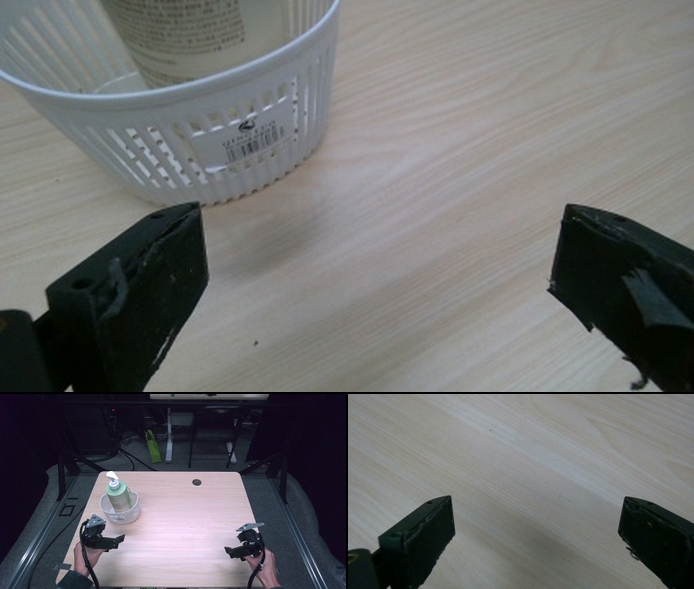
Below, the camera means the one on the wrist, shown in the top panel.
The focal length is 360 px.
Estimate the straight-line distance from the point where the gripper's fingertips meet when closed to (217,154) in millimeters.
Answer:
100

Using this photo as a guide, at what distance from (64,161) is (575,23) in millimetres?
444

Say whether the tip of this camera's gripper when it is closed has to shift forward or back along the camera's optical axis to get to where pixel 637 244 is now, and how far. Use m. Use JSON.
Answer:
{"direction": "back", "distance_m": 0.046}

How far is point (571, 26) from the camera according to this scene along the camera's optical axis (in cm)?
33.7

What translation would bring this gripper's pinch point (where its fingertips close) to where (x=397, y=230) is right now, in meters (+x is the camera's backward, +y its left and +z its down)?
(-0.107, -0.021, 0.014)

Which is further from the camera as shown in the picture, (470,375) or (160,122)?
(470,375)

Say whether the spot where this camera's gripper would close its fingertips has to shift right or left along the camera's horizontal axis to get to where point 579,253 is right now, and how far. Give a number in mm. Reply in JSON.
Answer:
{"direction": "right", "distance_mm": 44}

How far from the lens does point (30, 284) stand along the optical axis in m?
0.192

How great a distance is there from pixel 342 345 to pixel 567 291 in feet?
0.416

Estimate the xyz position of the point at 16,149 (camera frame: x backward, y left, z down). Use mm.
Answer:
(-233, 218, -31)

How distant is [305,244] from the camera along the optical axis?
0.697 ft

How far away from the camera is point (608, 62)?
314 millimetres

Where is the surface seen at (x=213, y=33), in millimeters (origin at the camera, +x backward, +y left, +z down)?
(-149, 56, -69)

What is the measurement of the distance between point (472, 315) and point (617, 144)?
0.185 m

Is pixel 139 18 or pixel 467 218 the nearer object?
pixel 139 18

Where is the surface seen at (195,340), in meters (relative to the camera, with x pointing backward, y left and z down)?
(-0.183, 0.078, 0.075)

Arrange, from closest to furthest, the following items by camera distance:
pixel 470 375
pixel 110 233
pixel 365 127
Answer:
1. pixel 470 375
2. pixel 110 233
3. pixel 365 127

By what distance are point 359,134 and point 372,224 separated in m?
0.071

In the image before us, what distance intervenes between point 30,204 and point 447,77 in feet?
0.997

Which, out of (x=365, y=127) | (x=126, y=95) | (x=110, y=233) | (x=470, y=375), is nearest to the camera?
(x=126, y=95)

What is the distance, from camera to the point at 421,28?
321 millimetres

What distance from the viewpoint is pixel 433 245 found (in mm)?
217

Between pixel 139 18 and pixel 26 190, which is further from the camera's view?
pixel 26 190

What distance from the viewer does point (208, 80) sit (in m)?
0.134

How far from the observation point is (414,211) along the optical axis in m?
0.227

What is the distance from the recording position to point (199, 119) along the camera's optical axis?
0.149 metres
